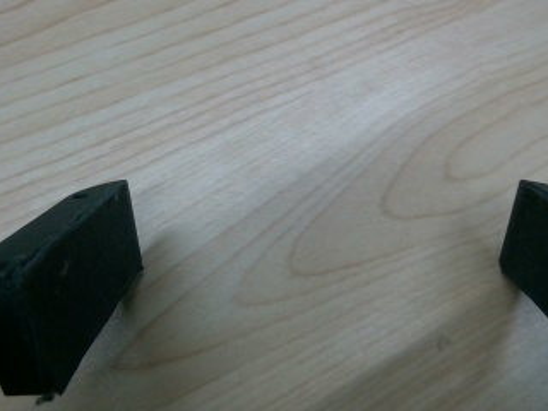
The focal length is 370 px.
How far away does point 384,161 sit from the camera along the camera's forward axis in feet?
0.34

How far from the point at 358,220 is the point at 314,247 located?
0.01 metres

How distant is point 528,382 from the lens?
0.08 metres

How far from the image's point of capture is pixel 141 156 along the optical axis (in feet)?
0.35

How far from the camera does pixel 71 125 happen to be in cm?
11.1

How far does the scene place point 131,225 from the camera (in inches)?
3.20

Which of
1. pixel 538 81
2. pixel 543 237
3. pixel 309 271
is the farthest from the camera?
pixel 538 81

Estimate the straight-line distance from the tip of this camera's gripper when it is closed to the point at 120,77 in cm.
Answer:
7.9

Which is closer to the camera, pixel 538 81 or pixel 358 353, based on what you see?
pixel 358 353

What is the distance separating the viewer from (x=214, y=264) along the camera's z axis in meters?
0.09

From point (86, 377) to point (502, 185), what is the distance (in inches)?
4.53

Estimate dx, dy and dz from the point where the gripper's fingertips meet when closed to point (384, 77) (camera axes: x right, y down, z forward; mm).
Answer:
(18, -47, 3)

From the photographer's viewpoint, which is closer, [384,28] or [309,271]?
[309,271]

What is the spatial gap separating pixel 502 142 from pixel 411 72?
0.04m

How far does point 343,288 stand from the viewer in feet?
0.29

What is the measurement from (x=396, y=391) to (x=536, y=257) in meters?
0.04

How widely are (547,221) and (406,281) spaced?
0.03m

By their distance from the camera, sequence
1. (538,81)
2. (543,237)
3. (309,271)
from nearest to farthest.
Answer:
(543,237)
(309,271)
(538,81)

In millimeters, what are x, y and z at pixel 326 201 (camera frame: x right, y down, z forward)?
(14, -1, 99)

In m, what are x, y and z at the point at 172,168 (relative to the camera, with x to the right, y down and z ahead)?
(-0.028, -0.010, 0.104)

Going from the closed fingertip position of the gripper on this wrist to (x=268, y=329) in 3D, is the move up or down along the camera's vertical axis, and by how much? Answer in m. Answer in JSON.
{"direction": "down", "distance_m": 0.023}

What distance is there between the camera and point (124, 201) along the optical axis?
7.9cm

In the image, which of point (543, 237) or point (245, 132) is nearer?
point (543, 237)

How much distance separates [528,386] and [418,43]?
103 millimetres

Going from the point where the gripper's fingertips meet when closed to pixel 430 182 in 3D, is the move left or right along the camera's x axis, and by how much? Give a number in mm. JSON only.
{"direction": "right", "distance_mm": 27}

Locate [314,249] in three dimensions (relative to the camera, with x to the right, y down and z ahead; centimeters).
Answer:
(1.0, 1.1, 9.4)

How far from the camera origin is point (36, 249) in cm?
5.7
